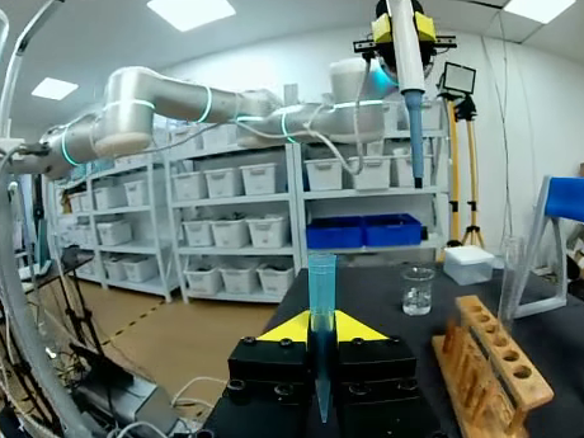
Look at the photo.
Let me check the distance from the surface at 499,132 to the test tube at 321,288. In meters, please. Round it.
Answer:
Around 2.9 m, point to point.
What's the z-distance of the test tube at 321,288 from the camera in meters? Round it.
Answer:
Estimated at 0.1 m.
Between the surface at 331,225 and the surface at 229,226, what's the distance in meters? Round it.
Answer:
Just about 0.9 m.
What's the length of the vector from the surface at 207,329 to the surface at 359,384 in meters? Round it.
Answer:
I'd say 2.1 m.
Please tell me the depth of the surface at 207,329 as seen from the camera. In meters, please. Round it.
Answer:
The depth is 1.9 m.
